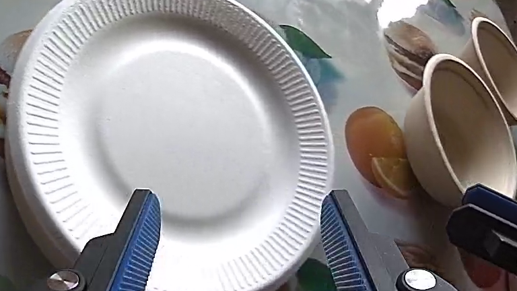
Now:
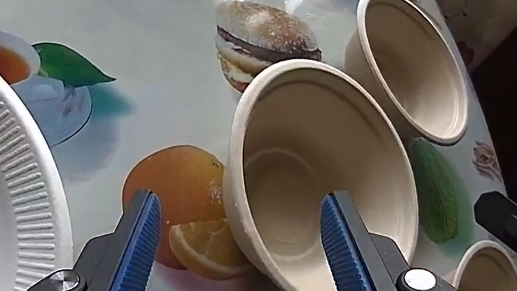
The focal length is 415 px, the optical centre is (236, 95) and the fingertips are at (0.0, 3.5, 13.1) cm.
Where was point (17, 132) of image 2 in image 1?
[299, 77]
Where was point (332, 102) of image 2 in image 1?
[464, 88]
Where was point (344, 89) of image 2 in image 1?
[472, 80]
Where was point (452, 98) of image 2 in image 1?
out of view
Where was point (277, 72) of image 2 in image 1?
[438, 60]
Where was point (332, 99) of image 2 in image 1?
[464, 86]
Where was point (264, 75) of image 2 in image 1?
[437, 59]
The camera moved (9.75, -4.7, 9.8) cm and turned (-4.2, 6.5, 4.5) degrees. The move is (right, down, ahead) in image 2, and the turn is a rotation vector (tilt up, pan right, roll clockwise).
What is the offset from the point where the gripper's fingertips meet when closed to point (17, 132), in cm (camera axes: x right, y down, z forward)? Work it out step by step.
Match in image 1: (299, 77)
Lens distortion: too large to triangulate
Depth ~ 15.4 cm
Right of the camera ~ -9.1 cm
Down from the camera ~ 1.5 cm
From the fingertips = (right, down, depth) - fingertips = (-9.1, 1.5, 15.4) - (0.0, 3.5, 13.1) = (-9.1, -2.0, 2.3) cm
Between the fingers? no
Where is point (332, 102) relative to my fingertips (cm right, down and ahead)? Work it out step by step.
Match in image 1: (464, 88)
Lens distortion: too large to triangulate
Depth ~ 23.2 cm
Right of the camera = (x - centre x) * depth / focal length = (332 - 236) * 23.2 / 415 = 5.4 cm
Down from the camera = (y - centre y) * depth / focal length = (102 - 95) * 23.2 / 415 = 0.4 cm
From the fingertips = (right, down, depth) - fingertips = (5.4, 0.4, 23.2) - (0.0, 3.5, 13.1) = (5.4, -3.1, 10.1) cm
Between the fingers? no
